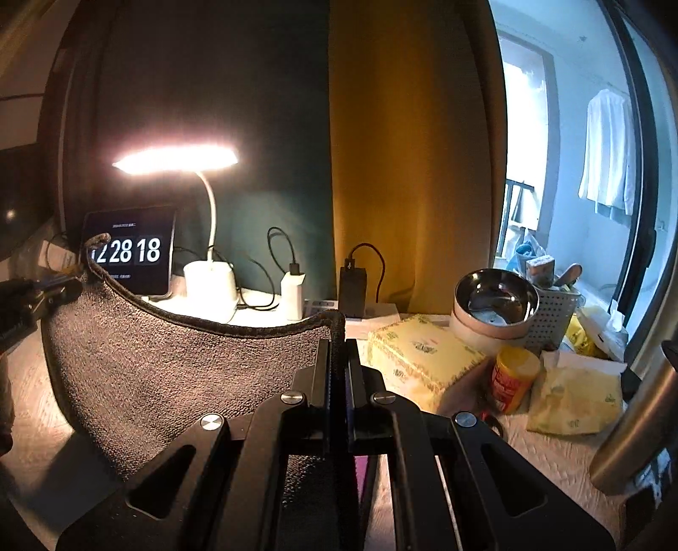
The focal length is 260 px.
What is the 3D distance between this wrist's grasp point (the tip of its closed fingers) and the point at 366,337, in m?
0.247

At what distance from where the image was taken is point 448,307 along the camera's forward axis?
1.304ft

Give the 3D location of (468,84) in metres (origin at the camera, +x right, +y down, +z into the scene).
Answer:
(0.182, -0.265, 0.250)

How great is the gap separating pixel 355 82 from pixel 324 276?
0.320 meters

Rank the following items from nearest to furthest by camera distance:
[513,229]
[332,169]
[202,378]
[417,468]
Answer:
1. [417,468]
2. [202,378]
3. [332,169]
4. [513,229]

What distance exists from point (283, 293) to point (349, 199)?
173 millimetres

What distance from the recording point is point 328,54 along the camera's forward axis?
288 mm

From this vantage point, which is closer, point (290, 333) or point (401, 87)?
point (290, 333)

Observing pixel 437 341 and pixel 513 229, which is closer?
pixel 437 341

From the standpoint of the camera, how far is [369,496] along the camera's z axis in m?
0.152

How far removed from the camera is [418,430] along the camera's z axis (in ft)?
0.200

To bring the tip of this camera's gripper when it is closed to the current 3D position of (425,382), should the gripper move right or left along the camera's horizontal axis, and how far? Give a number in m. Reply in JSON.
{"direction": "right", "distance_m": 0.087}

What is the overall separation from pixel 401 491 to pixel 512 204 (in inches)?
97.12

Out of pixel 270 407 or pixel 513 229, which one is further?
pixel 513 229

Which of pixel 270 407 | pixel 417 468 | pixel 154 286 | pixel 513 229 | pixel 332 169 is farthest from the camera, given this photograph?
pixel 513 229

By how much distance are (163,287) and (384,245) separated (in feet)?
1.308

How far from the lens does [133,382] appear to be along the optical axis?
0.410 ft

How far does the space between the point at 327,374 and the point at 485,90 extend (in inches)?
15.78

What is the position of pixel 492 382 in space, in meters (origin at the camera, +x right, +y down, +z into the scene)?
(0.175, 0.118, 0.236)

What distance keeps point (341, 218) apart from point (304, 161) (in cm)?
10.6

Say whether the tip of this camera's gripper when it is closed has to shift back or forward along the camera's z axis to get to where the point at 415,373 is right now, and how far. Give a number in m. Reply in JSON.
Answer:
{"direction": "forward", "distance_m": 0.115}

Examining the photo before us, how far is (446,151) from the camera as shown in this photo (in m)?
0.294

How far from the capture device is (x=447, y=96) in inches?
10.20

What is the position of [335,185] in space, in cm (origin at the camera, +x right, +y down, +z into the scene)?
(-0.1, -14.0, 38.1)

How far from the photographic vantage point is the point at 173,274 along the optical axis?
46.6 cm

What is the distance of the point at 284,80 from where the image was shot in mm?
307

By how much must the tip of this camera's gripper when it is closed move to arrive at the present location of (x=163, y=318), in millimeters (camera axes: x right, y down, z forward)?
(-135, -5, 40)
